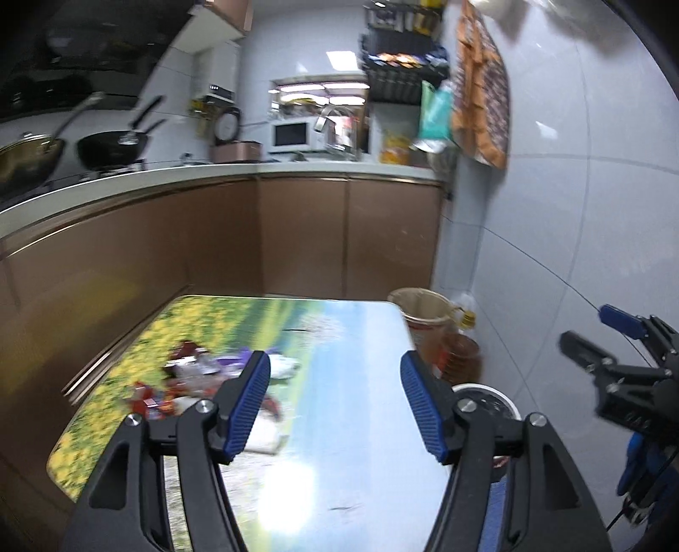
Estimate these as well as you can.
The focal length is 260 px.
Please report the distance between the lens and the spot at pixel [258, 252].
~52.0 inches.

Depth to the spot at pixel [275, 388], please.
~14.9 inches.

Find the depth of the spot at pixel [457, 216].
~38.1 inches.

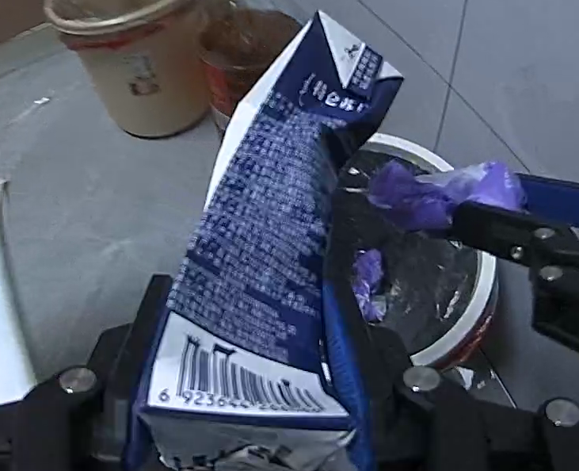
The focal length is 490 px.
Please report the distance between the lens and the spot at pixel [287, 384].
~3.4 inches.

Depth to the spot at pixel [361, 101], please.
~5.5 inches.

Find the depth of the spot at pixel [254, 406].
~3.1 inches.

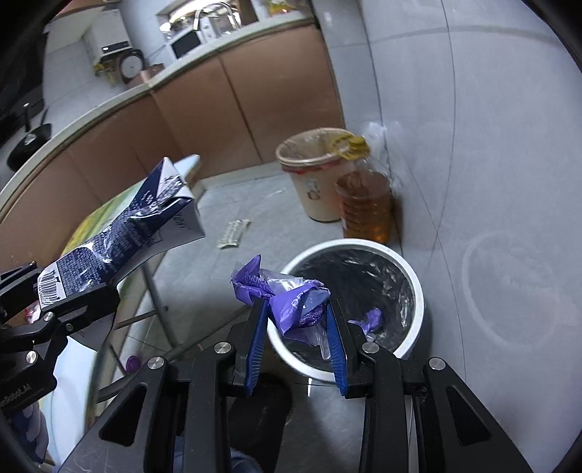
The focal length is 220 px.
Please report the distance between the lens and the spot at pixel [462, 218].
~8.4 inches.

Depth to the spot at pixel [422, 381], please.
~2.4 inches.

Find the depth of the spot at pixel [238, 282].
~5.4 inches.

